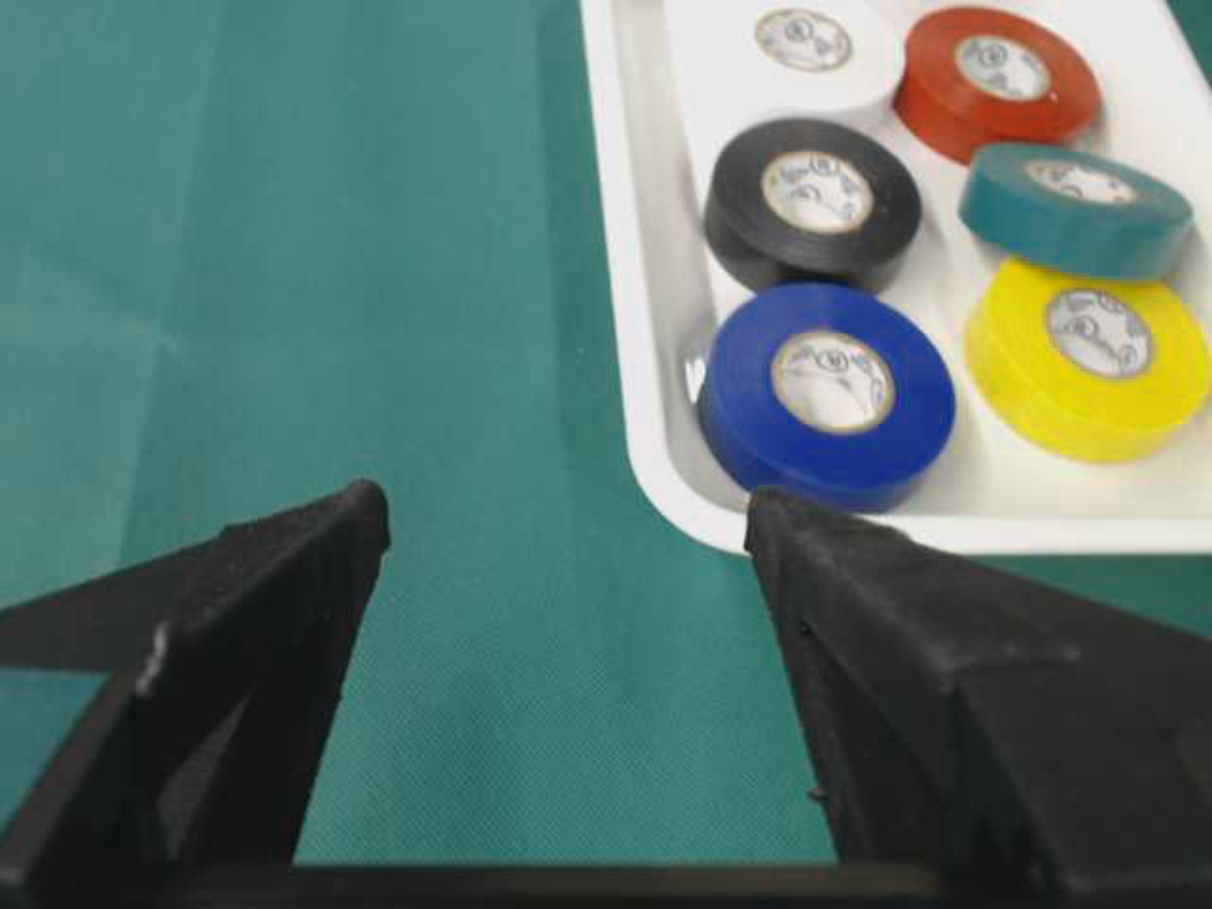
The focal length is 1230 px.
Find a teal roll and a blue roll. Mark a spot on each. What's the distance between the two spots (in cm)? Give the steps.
Teal roll: at (1074, 213), depth ≈ 38.6 cm
Blue roll: at (826, 398), depth ≈ 38.3 cm
Difference across the image ≈ 9.8 cm
Depth difference = 38.6 − 38.3 = 0.3 cm
Total distance = √(difference across the image² + depth difference²) = √(9.8² + 0.3²) = 9.8 cm
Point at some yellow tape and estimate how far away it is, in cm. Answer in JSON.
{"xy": [1095, 368], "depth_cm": 40.9}
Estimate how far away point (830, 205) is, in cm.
43.1
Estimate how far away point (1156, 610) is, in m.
0.361
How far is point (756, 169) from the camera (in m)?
0.411
